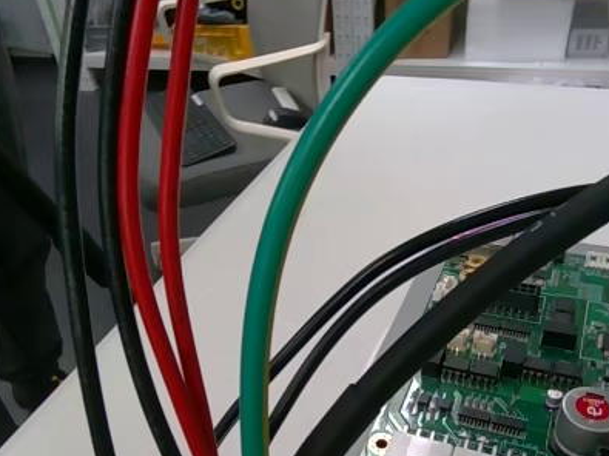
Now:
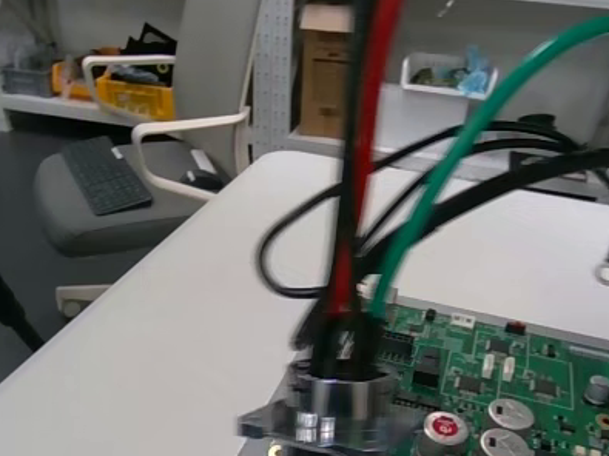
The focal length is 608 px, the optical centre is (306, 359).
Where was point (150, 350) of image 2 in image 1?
[237, 309]
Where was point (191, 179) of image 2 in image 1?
[274, 119]
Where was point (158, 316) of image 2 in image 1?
[243, 271]
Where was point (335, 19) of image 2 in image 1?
out of view
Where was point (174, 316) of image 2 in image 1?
hidden
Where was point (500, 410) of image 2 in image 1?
out of view
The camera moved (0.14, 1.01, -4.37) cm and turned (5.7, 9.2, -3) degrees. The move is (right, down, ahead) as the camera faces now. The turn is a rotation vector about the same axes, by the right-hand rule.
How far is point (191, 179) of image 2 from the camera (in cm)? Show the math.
Match in image 1: (274, 119)
Lens distortion: small
With the camera's turn undone = (274, 119) rotated by (-5.7, -9.2, 3) degrees = (188, 179)
Parallax in x = 188 - 191 = -3 px, too small to triangulate
Estimated depth ≈ 139.4 cm
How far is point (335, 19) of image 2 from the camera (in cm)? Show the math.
Match in image 1: out of view, so can't triangulate
Estimated depth ≈ 216.6 cm
